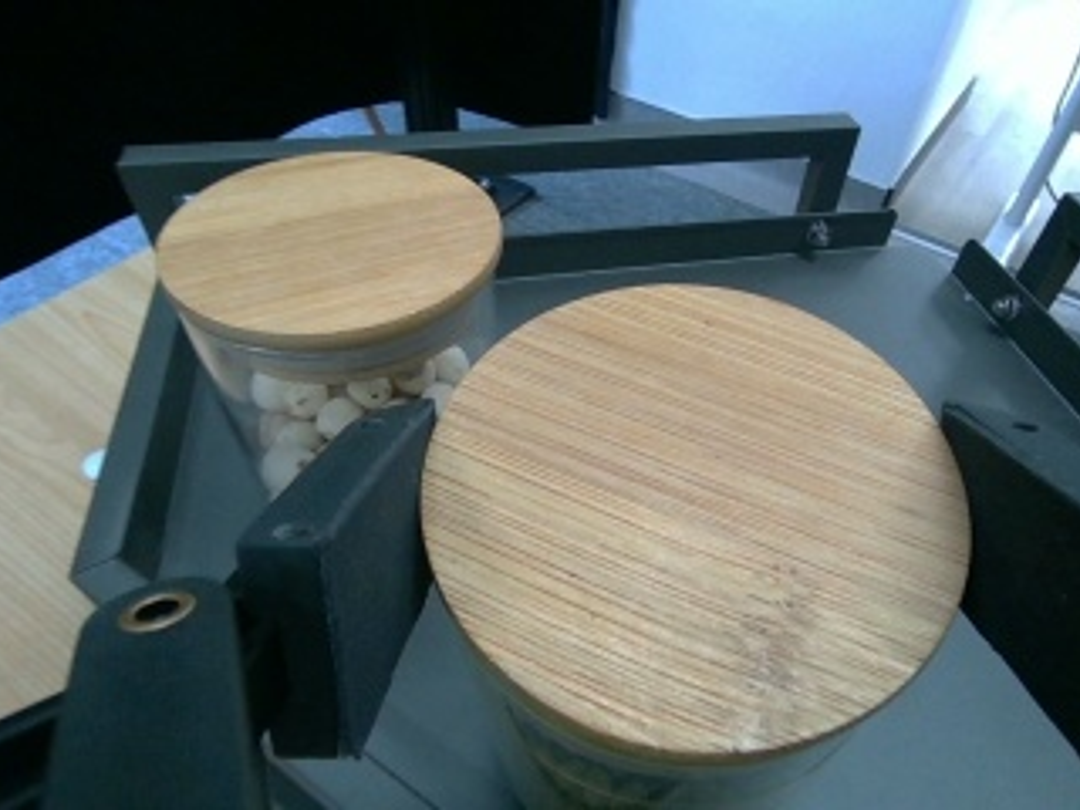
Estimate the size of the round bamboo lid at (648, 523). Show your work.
True size ~ 6.4 cm
Opposite edges: (423, 523), (966, 523)
Apparent size = 966 - 423 = 543 px
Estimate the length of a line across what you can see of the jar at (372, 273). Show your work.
True size ~ 6.5 cm
Opposite edges: (203, 360), (495, 211)
Apparent size = sqrt((495 - 203)**2 + (360 - 211)**2) = 328 px
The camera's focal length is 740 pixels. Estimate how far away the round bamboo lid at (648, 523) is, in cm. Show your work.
Distance from the camera = focal length * true size / apparent size = 740 * 6.4 / 543 = 8.7 cm
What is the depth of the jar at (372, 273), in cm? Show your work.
Distance from the camera = focal length * true size / apparent size = 740 * 6.5 / 328 = 14.7 cm
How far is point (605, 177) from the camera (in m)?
1.708
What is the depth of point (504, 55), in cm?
140.2
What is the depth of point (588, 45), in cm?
142.4
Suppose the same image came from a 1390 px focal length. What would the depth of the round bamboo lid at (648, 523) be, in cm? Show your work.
Distance from the camera = focal length * true size / apparent size = 1390 * 6.4 / 543 = 16.4 cm
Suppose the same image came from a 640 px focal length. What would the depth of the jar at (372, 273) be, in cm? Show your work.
Distance from the camera = focal length * true size / apparent size = 640 * 6.5 / 328 = 12.7 cm
